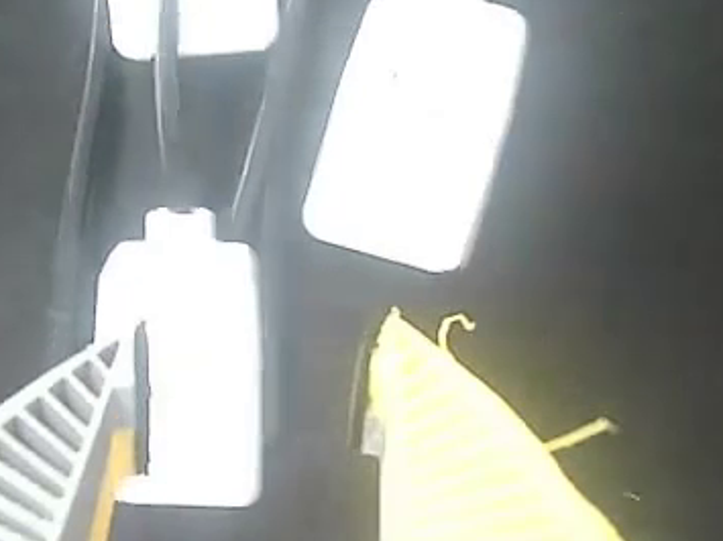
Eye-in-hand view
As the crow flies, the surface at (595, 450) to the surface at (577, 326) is 2.6 centimeters.
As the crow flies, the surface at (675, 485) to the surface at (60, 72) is 15.2 centimeters.
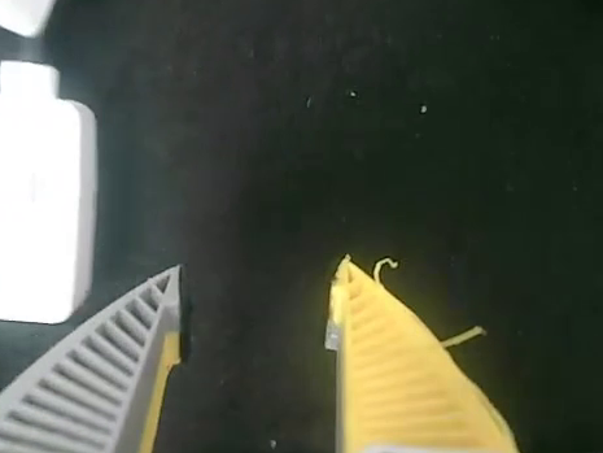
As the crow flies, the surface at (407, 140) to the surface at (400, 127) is 0.4 centimeters.
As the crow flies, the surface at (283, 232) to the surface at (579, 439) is 9.6 centimeters.
